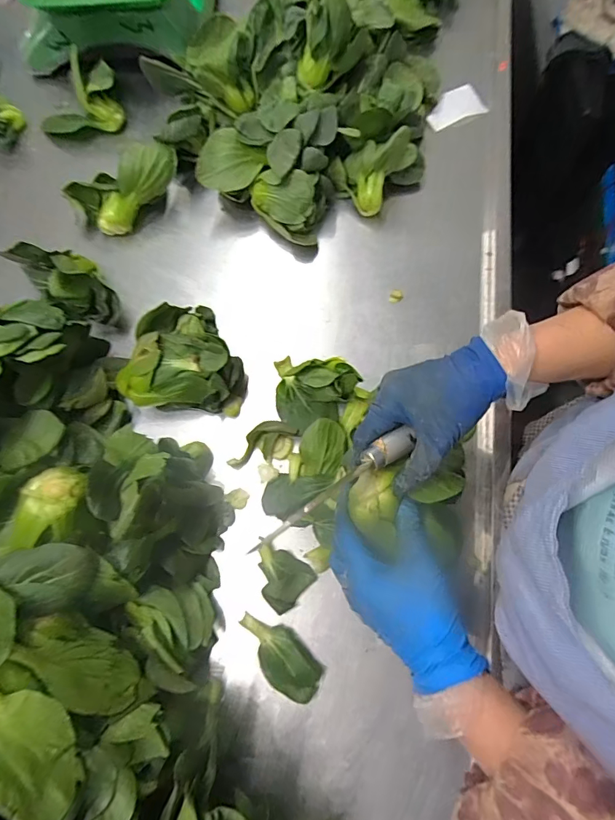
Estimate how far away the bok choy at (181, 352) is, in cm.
49.3
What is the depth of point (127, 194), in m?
0.545
